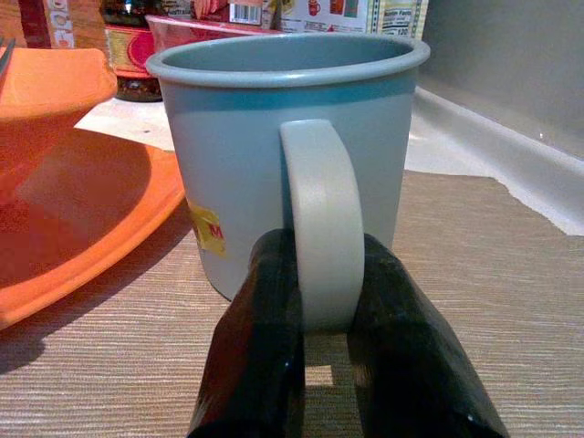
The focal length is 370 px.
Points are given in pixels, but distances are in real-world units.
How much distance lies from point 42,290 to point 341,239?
0.314ft

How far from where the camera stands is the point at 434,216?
0.210 m

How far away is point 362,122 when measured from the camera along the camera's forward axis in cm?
9.3

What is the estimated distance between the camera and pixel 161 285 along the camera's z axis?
132mm

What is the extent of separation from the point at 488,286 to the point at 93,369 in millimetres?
151

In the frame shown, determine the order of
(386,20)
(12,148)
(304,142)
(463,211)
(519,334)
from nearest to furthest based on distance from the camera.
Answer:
(304,142), (12,148), (519,334), (463,211), (386,20)

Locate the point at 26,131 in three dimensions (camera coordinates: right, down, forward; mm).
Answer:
(-72, -22, 99)

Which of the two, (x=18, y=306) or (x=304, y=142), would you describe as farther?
(x=18, y=306)

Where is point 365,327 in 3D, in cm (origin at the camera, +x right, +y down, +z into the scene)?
(1.2, 1.9, 6.2)

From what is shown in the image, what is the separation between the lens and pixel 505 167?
0.956 ft

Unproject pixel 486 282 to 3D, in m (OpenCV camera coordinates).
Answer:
(0.085, 0.030, 0.159)

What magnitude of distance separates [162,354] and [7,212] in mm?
106

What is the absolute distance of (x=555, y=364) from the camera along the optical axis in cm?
12.3

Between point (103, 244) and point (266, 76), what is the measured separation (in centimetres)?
9.5

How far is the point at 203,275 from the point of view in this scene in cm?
14.0

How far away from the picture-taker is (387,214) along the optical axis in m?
0.126

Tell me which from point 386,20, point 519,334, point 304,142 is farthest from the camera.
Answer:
point 386,20

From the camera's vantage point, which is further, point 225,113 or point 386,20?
point 386,20

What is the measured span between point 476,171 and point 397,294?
0.271 m

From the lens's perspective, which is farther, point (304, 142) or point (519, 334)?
point (519, 334)

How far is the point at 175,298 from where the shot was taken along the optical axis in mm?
127

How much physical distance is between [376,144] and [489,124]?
27.8 cm

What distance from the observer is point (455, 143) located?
0.358 meters
